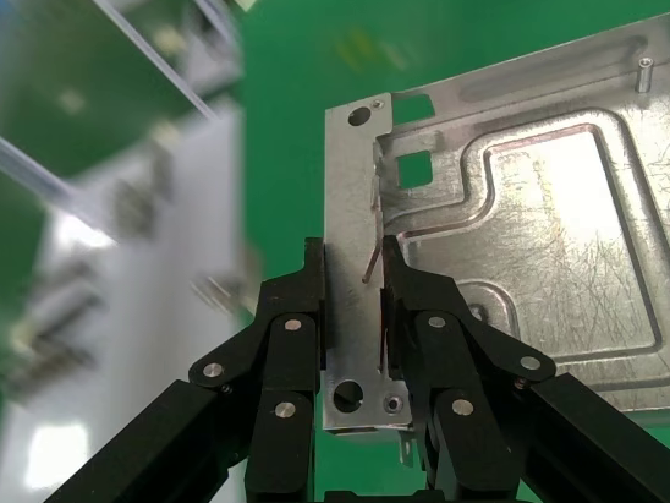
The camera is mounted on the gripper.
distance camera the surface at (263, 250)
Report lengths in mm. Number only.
488
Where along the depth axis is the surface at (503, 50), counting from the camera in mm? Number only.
474
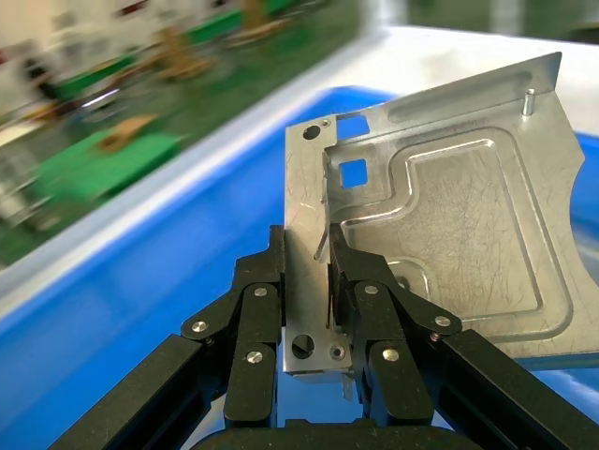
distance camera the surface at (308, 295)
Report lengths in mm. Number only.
156
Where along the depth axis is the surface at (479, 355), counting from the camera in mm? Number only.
97
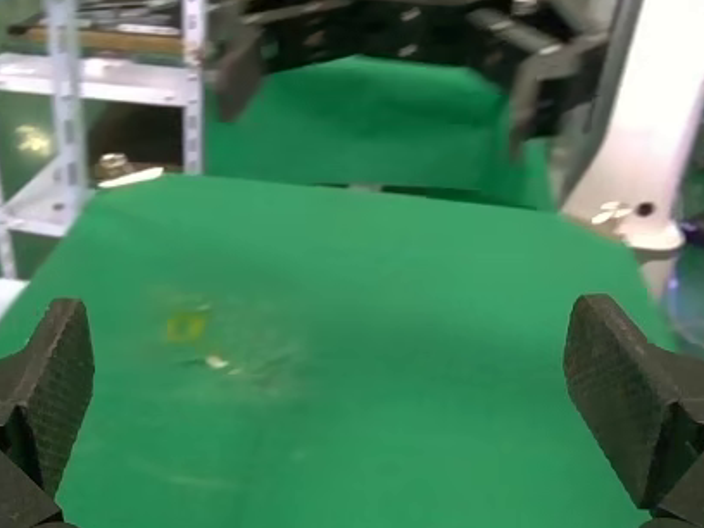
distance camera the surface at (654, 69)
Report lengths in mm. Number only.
1825
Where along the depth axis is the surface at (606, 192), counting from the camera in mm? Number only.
1996
